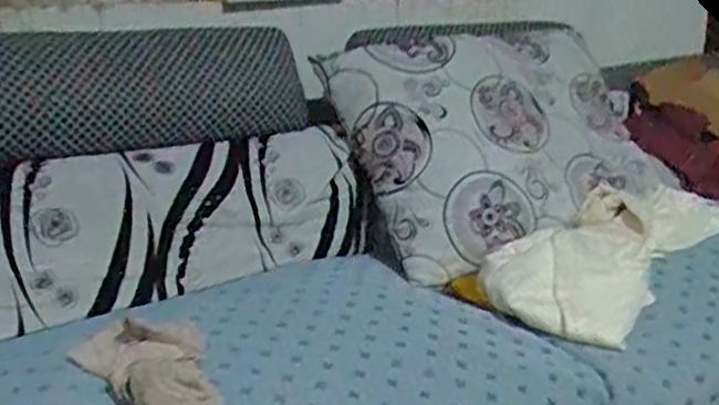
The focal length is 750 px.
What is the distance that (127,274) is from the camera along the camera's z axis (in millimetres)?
1271

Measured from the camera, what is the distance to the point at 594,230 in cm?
141.0

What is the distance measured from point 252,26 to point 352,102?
256mm

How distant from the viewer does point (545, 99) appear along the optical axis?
5.403ft

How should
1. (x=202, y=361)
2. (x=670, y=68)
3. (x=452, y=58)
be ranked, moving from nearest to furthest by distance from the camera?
(x=202, y=361)
(x=452, y=58)
(x=670, y=68)

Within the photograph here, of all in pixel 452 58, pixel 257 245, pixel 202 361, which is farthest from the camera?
pixel 452 58

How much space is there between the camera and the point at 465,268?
1442mm

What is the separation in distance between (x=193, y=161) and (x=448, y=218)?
1.631ft

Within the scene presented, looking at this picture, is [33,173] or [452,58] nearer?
[33,173]

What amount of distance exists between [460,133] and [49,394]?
877 mm

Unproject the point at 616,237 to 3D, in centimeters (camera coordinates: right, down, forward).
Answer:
(48.3, 6.5, 139.9)

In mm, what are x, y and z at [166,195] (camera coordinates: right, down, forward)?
(-343, -13, 1325)

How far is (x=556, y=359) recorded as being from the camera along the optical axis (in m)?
1.154

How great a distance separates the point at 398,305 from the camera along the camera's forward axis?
1.201 meters

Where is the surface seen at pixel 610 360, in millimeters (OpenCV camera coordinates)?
(395, 248, 1174)

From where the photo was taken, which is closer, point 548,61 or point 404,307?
point 404,307

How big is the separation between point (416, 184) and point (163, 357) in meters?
0.663

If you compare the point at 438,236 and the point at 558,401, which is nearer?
the point at 558,401

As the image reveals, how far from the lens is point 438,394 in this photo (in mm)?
1014

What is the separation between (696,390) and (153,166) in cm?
96.9

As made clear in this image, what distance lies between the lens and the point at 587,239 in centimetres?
135.2

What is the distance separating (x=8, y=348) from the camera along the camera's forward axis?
3.717 ft

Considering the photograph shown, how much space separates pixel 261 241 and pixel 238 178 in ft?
0.431
